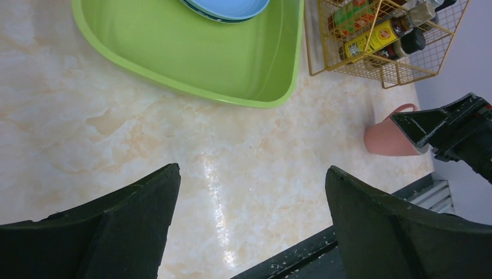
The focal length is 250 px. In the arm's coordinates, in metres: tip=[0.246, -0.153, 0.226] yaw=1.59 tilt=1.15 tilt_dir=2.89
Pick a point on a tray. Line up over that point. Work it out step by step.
Tray: at (230, 63)
Going straight down, the gripper lands at: (168, 182)
Error right in the picture ≈ 0.082 m
Error up in the picture ≈ 0.187 m
Picture right, in the arm's axes = (cos(yaw), sin(yaw)) = (cos(1.59), sin(1.59)) = (-0.019, 1.000)
Picture up, in the arm's axes = (-sin(yaw), cos(yaw)) = (-1.000, -0.019)
Move = error right * picture right + error up * picture up = 0.082 * (-0.019, 1.000) + 0.187 * (-1.000, -0.019) = (-0.189, 0.078) m
New position = tip + move = (0.246, -0.153) + (-0.189, 0.078) = (0.057, -0.075) m
Distance to move = sqrt((-0.189)^2 + 0.078^2) = 0.204 m
Lined up already (within 0.02 m)? 0.204 >= 0.02, so no
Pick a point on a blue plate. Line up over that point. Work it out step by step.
Blue plate: at (200, 13)
Going straight down, the gripper lands at: (168, 182)
Error right in the picture ≈ 0.022 m
Error up in the picture ≈ 0.241 m
Picture right, in the arm's axes = (cos(yaw), sin(yaw)) = (cos(1.59), sin(1.59)) = (-0.019, 1.000)
Picture up, in the arm's axes = (-sin(yaw), cos(yaw)) = (-1.000, -0.019)
Move = error right * picture right + error up * picture up = 0.022 * (-0.019, 1.000) + 0.241 * (-1.000, -0.019) = (-0.241, 0.017) m
New position = tip + move = (0.246, -0.153) + (-0.241, 0.017) = (0.005, -0.136) m
Distance to move = sqrt((-0.241)^2 + 0.017^2) = 0.242 m
Lined up already (within 0.02 m)? 0.242 >= 0.02, so no
